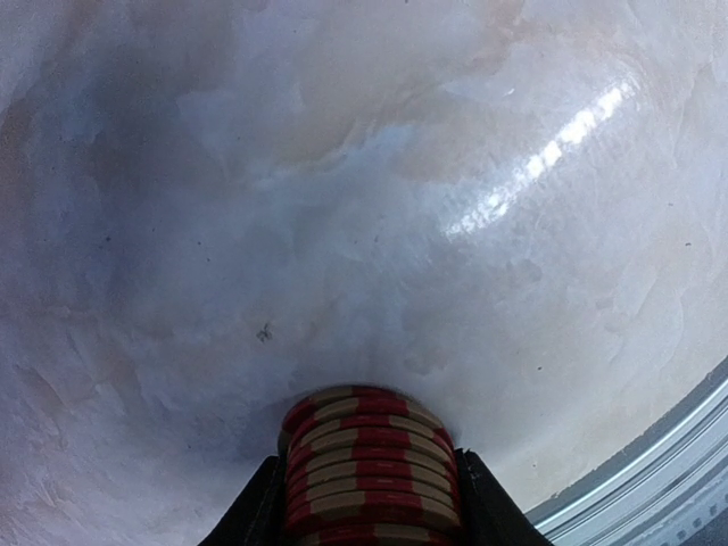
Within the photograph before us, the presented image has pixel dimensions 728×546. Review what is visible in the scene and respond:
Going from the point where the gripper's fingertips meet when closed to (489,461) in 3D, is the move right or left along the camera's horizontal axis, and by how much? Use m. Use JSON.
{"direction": "right", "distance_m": 0.034}

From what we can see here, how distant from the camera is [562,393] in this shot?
93 mm

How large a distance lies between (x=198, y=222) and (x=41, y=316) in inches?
2.26

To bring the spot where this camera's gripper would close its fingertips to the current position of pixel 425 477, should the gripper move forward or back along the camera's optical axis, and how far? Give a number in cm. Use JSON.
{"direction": "back", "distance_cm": 2.4}

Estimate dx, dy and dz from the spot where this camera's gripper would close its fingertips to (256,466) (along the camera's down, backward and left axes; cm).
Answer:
(0.3, -0.6, 3.1)

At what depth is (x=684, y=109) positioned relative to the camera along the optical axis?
0.215 feet

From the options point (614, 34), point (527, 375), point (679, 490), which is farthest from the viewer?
point (679, 490)

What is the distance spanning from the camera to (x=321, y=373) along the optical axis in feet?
0.29

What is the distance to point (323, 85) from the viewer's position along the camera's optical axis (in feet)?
0.21

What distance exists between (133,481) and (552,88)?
0.520 ft

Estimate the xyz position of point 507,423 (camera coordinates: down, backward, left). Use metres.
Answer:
(0.039, -0.096, -0.037)

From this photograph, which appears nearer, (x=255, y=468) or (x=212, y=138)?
(x=212, y=138)

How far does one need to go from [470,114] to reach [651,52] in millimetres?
46

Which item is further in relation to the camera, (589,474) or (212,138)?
(589,474)

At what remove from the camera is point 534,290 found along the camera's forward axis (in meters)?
0.08

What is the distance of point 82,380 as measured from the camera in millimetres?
89

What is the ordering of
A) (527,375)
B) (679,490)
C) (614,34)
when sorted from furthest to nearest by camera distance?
(679,490), (527,375), (614,34)

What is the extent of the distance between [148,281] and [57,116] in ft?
0.14

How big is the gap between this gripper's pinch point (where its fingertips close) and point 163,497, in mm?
74

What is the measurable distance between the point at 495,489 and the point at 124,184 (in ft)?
0.32

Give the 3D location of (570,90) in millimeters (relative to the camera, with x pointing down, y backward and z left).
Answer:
(-36, -66, -40)

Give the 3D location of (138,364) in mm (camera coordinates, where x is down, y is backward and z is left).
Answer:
(22, -87, 56)

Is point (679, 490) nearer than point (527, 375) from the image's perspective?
No

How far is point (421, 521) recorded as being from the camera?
63 mm

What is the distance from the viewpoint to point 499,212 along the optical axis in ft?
0.25

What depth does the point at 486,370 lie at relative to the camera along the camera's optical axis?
89mm

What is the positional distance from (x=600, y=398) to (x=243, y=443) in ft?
0.32
